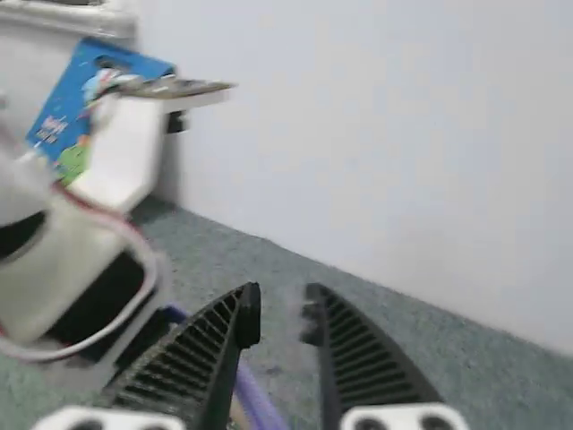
Given the point at (57, 18) and the white wall located at (403, 134), the farther one from the lens is the point at (57, 18).
The range from the camera to the point at (554, 264) is 0.421 m.
Seen from the camera, the point at (222, 20) lies at a depth of 0.509 m.
Between the point at (511, 194) and the point at (315, 211), the one more in the foreground is the point at (511, 194).
Relative to the camera, the point at (279, 298) sits at a depth of 0.469 m.
